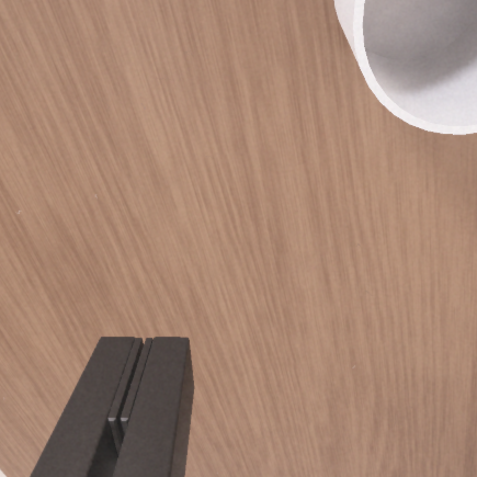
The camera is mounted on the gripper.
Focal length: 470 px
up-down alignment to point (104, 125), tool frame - 0.3cm up
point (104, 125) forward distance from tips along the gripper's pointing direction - 19.6cm
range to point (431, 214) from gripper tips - 23.9cm
